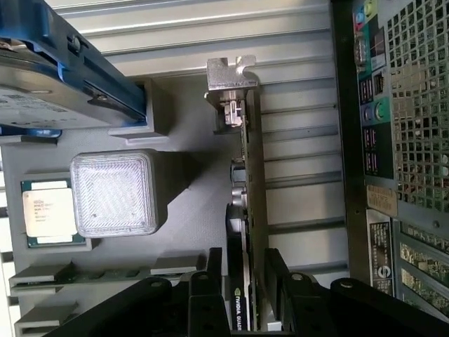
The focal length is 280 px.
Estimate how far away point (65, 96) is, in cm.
12.6
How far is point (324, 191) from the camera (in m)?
0.233
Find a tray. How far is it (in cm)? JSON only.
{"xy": [182, 140], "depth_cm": 22.5}
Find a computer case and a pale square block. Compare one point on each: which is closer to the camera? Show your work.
Computer case: at (413, 106), depth ≈ 15.1 cm
Pale square block: at (113, 193), depth ≈ 9.0 cm
Depths: 9.0 < 15.1
Closer to the camera: pale square block
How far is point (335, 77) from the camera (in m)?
0.209
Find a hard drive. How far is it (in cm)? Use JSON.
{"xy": [48, 85], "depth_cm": 10.9}
